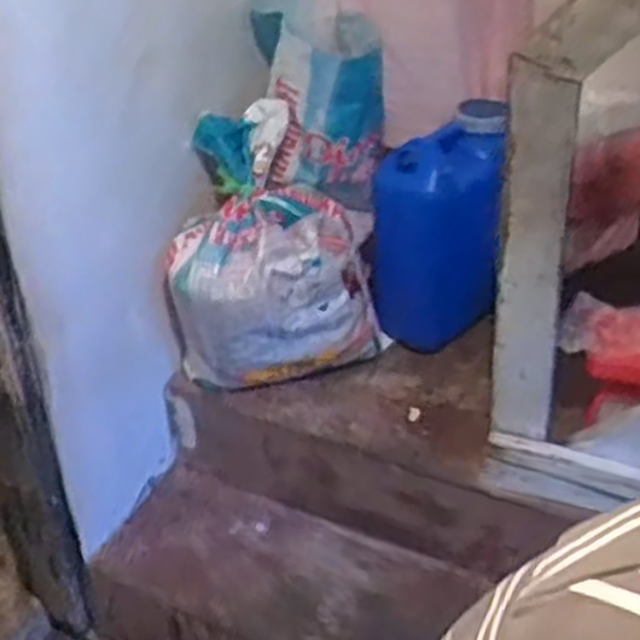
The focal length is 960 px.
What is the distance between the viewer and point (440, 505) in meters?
1.68

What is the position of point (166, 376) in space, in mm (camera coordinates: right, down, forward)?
(-310, 113, 1920)

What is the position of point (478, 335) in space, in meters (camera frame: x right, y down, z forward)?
(0.339, 0.031, 2.068)

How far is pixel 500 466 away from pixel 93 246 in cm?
85.7

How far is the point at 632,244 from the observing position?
217.0 centimetres

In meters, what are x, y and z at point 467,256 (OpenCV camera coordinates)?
(0.298, -0.129, 1.948)

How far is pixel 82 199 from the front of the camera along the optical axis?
5.901ft

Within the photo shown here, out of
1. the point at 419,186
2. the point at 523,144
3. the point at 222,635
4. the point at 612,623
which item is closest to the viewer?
the point at 612,623

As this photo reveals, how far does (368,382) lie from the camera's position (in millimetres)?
1840

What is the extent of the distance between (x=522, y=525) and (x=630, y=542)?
145.6cm

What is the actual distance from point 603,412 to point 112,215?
3.154ft

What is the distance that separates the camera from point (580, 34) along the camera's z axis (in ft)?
3.92

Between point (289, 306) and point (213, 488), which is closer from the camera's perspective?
point (289, 306)

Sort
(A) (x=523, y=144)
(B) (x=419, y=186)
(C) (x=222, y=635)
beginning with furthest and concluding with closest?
1. (B) (x=419, y=186)
2. (C) (x=222, y=635)
3. (A) (x=523, y=144)

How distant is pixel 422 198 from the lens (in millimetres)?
1835

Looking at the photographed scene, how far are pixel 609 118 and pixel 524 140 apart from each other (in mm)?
876

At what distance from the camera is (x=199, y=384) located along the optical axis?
1889 millimetres

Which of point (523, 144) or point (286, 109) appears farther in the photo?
point (286, 109)

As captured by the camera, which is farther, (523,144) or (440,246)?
(440,246)

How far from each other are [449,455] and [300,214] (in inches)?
19.62

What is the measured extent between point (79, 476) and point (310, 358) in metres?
0.51

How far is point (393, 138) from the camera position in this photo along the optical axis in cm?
222.5

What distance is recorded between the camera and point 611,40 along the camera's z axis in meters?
1.20
